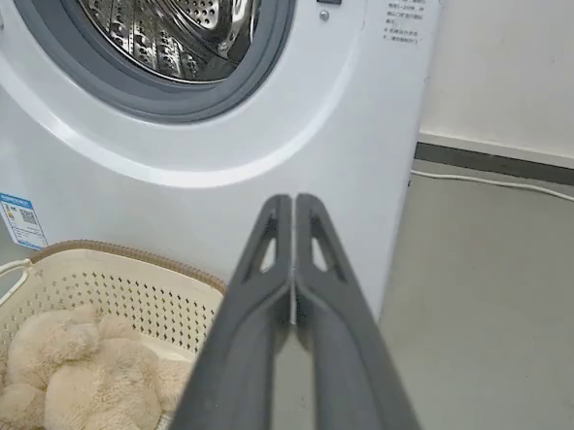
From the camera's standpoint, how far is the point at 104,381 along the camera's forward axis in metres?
0.525

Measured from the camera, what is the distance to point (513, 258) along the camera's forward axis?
0.843 m

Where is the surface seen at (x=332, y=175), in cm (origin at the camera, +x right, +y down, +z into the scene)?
(4.8, -4.3, 50.1)

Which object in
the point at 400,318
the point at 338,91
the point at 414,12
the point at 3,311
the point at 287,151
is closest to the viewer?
the point at 414,12

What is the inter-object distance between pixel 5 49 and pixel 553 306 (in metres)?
0.866

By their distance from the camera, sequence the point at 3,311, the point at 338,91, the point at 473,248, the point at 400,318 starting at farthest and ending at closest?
the point at 473,248 → the point at 400,318 → the point at 3,311 → the point at 338,91

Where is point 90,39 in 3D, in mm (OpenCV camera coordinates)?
(-247, -221, 580)

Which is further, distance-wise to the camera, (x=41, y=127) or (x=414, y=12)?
(x=41, y=127)

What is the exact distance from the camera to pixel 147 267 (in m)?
0.619

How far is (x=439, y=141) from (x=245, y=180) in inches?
24.33

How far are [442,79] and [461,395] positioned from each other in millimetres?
592

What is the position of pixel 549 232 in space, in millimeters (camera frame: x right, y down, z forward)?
(491, 32, 895)

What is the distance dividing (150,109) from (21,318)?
1.019ft

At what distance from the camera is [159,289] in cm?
63.0

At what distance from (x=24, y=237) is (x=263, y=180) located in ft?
1.560

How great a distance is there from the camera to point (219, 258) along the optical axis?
2.102ft

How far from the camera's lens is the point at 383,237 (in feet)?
1.748

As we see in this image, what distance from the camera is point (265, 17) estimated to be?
1.435ft

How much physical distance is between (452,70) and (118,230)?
68.7 cm

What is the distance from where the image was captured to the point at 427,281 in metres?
0.799

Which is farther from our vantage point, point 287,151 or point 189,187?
point 189,187

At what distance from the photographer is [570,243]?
0.870 metres

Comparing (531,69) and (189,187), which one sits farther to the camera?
(531,69)
